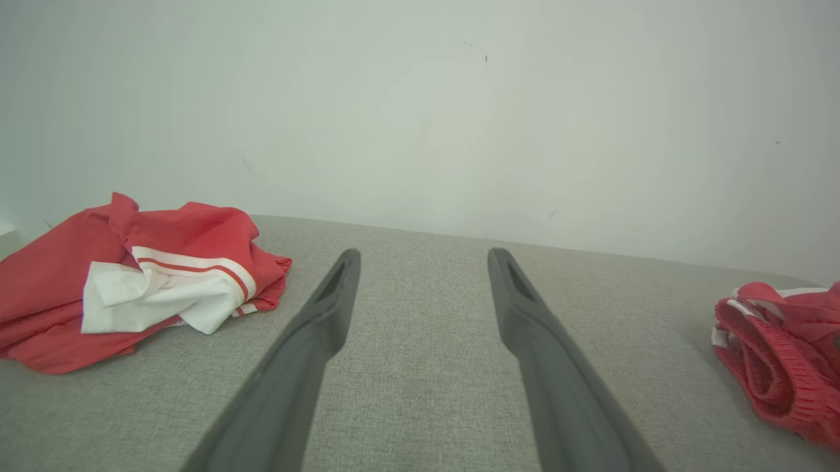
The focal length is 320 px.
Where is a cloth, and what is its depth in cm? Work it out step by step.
Position in the image: (155, 266)
Endpoints: (114, 193), (152, 333)
Size in the image = sqrt((152 - 114)^2 + (333 - 193)^2) = 145 px
Actual size ≈ 11.1 cm
Depth = focal length * actual size / size in the image = 320 * 11.1 / 145 = 24.5 cm
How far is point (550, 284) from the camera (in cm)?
35.6
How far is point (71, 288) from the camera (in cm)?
21.6
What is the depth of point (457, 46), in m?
0.496
